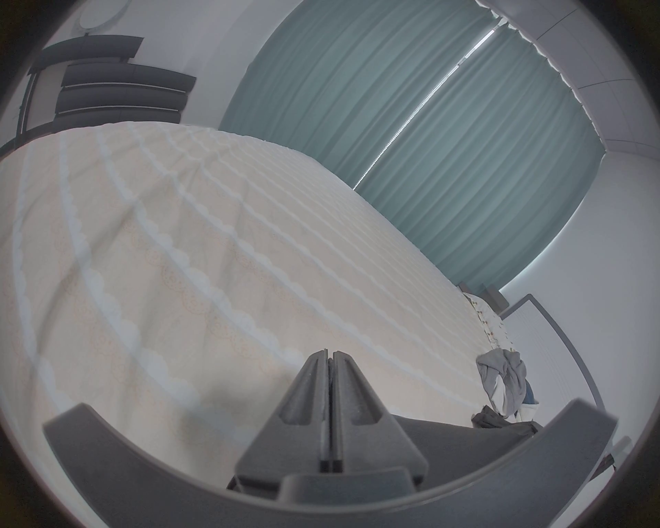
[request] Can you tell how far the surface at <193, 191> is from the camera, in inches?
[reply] 8.2
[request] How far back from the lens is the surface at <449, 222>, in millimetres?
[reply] 1303
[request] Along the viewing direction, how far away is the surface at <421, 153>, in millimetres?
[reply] 1161
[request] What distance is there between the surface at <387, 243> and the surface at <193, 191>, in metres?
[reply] 0.585
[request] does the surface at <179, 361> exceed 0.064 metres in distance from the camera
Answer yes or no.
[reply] Yes
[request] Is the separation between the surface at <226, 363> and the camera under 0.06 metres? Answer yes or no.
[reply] No
